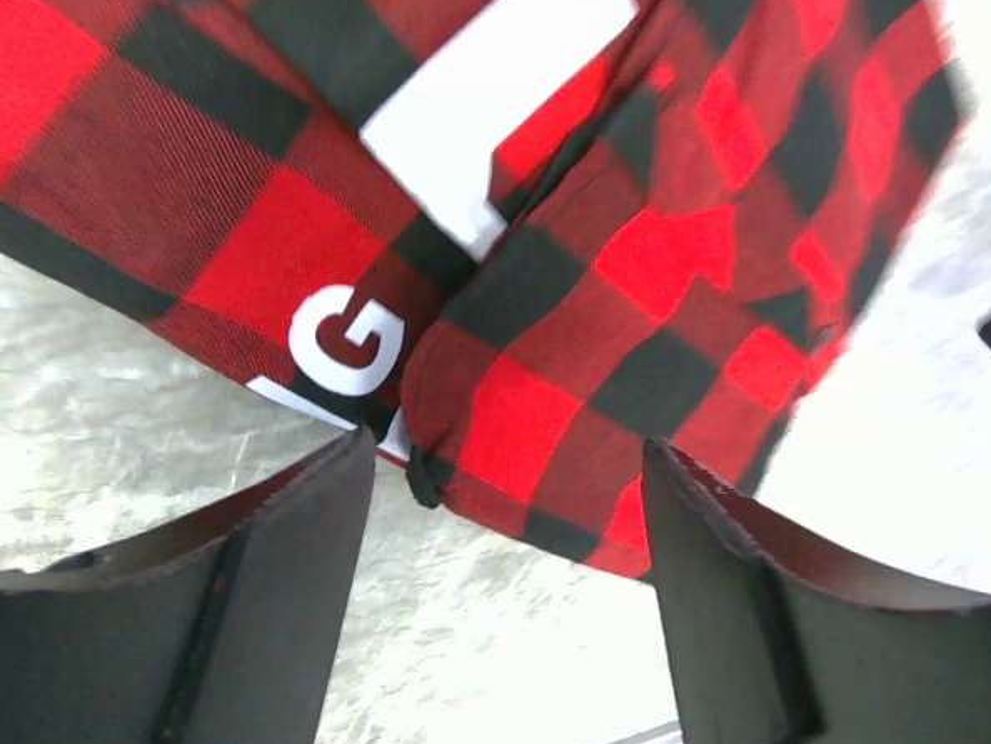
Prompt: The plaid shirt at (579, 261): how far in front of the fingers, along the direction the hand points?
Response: about 65 millimeters

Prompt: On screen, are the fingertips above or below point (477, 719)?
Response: above

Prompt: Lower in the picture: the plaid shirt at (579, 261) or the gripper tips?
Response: the gripper tips

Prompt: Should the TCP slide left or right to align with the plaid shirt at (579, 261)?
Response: right

